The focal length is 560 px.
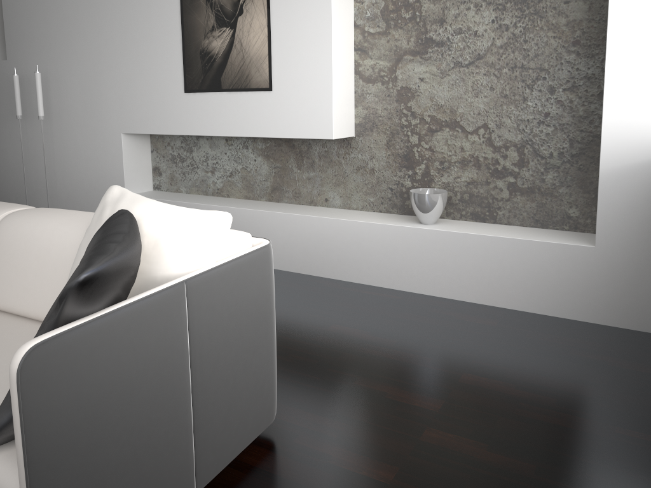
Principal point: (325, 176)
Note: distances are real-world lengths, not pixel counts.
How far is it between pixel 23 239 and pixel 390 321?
1.70 meters

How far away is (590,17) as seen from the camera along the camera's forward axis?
2.85 meters

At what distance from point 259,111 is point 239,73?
0.29 metres

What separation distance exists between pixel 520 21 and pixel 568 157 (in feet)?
2.53

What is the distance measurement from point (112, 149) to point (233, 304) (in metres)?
3.13

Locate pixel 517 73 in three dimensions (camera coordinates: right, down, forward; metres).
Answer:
(1.05, -0.57, 3.06)

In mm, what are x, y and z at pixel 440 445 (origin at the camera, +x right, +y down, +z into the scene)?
(372, 868, 1807)

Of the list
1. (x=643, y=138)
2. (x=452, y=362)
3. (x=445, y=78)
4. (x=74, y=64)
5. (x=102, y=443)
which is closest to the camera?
(x=102, y=443)

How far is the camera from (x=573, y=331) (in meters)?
2.67

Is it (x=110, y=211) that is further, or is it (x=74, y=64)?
(x=74, y=64)

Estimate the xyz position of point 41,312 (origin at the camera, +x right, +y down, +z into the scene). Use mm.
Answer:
(-960, 457, 1889)

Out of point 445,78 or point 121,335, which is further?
point 445,78

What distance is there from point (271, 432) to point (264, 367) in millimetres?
281

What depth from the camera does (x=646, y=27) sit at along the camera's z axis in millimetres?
2495

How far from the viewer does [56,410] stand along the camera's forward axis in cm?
111

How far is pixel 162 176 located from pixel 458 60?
2.54 meters

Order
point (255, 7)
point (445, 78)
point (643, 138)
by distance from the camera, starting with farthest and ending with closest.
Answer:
point (255, 7) > point (445, 78) > point (643, 138)

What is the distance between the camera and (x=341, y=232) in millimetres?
3420

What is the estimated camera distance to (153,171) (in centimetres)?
456

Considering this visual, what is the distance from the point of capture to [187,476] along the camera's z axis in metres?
1.48

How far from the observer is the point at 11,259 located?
2.00 metres

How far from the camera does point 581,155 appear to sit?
295 centimetres
